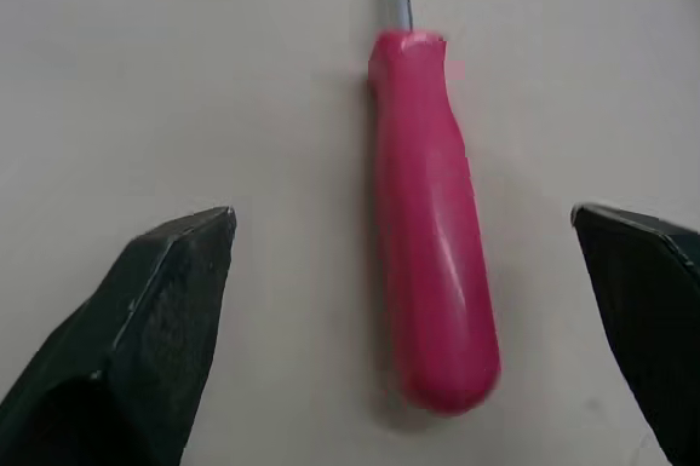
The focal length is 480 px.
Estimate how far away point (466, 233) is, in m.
0.10
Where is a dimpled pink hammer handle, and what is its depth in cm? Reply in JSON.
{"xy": [442, 324], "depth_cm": 9.2}
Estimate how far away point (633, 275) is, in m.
0.08
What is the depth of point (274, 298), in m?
0.10
